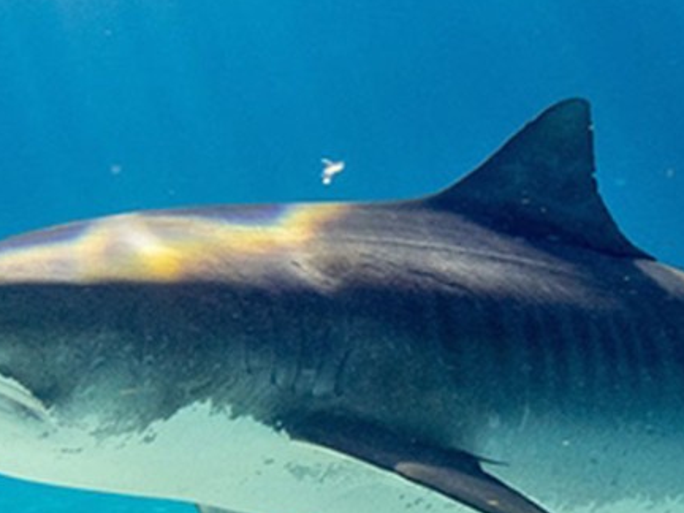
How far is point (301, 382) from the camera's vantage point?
112 inches

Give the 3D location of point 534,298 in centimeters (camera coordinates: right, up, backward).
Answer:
(64, -15, -348)

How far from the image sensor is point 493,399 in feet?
10.4

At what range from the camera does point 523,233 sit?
12.7 feet

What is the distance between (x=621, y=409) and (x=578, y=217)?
838mm

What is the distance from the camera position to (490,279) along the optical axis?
11.3 ft

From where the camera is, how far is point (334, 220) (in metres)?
3.48

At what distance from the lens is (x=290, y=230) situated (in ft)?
10.9

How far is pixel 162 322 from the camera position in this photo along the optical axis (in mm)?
2636

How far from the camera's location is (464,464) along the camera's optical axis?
111 inches

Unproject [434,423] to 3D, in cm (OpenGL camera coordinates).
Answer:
(27, -50, -302)

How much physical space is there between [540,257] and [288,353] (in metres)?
1.29

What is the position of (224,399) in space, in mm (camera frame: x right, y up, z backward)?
(-319, -387, -2719)

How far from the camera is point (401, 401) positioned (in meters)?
2.98
